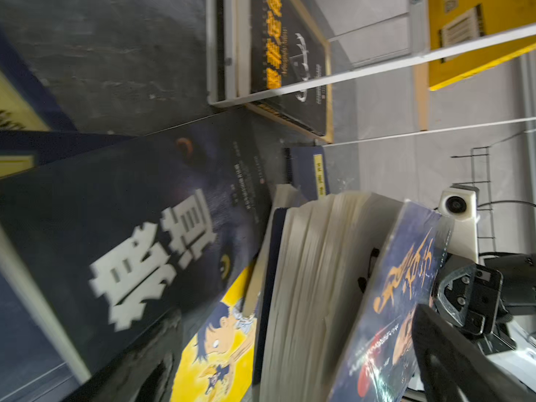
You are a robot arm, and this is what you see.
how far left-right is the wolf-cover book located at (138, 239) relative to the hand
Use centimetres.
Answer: 9.9 cm left
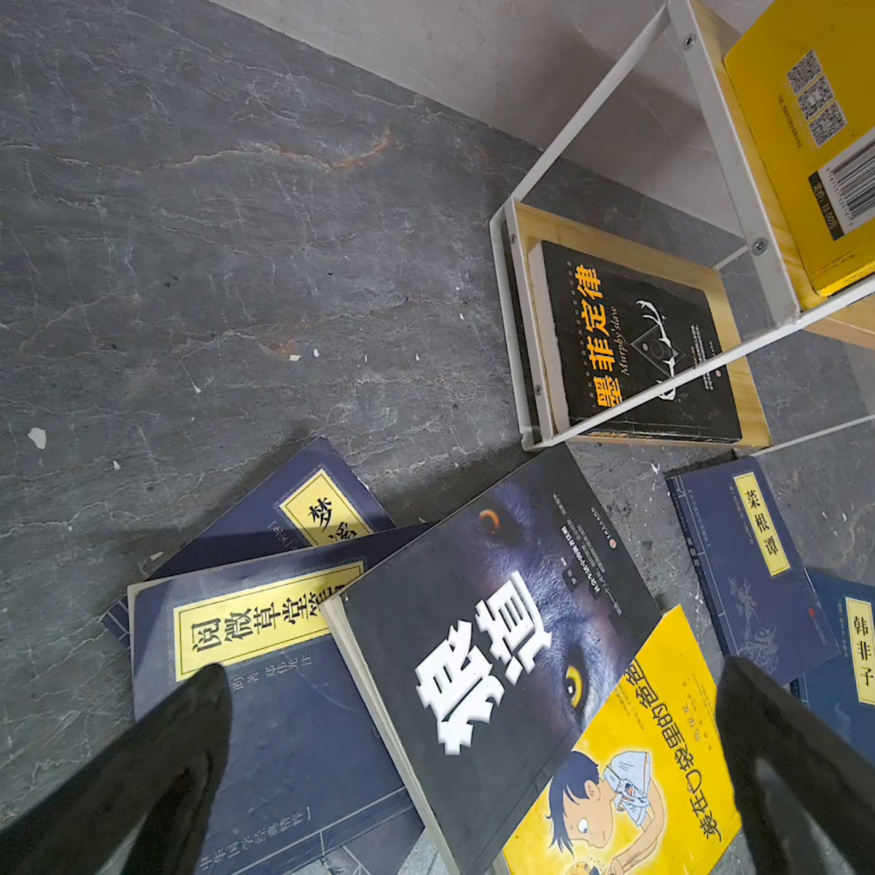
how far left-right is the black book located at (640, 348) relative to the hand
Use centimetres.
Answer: 14.3 cm right
